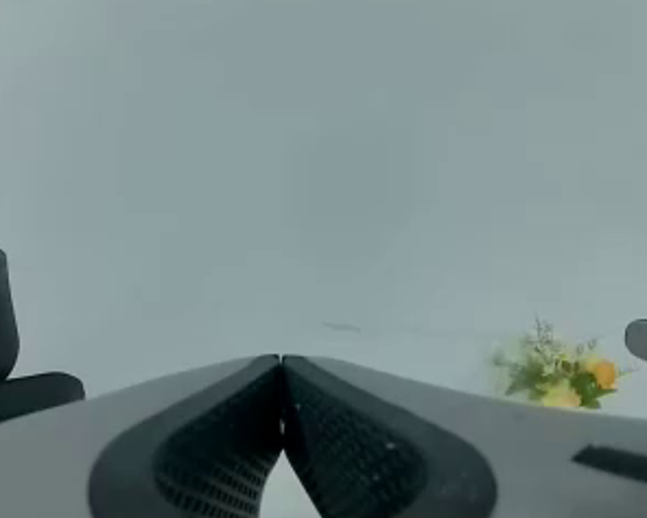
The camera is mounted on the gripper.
Operator: Estimate the camera's range to the spot at pixel (287, 291). Measure in inches. Leave out the unit.
Robot: 21.7
Operator: For this image, is the camera closer to the spot at pixel (55, 125) or not, when compared with the spot at pixel (416, 193)?
Robot: no
Operator: Does the camera see the spot at pixel (510, 147) from a shorter distance than the spot at pixel (106, 331)?
Robot: yes
Operator: Give me the depth of the spot at pixel (516, 368). Measure in inches. Leave out the unit.
Robot: 19.1
Operator: Depth estimate for the spot at pixel (348, 25), please. Measure in inches. Leave out the unit.
Robot: 21.2
Operator: If you measured straight from the spot at pixel (55, 125) to the spot at pixel (348, 25) with a ruler, what would you get, in inches? Leave out the unit.
Robot: 29.0
